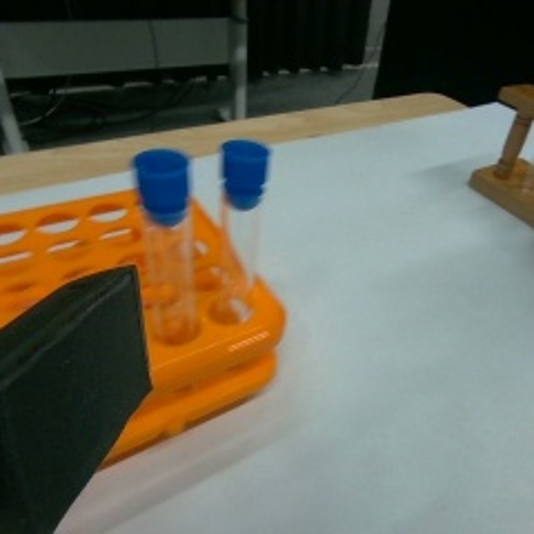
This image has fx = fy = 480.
Prompt: Which side of the blue-capped test tube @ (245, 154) would I tap, left or right as seen in the image, to move it closer to the blue cap @ (161, 163)?
(A) left
(B) right
Response: B

Prompt: If someone pokes the right side of the blue cap @ (161, 163) from the camera's perspective, does it slide closer or farther with respect to the blue-capped test tube?
(A) closer
(B) farther
Response: B

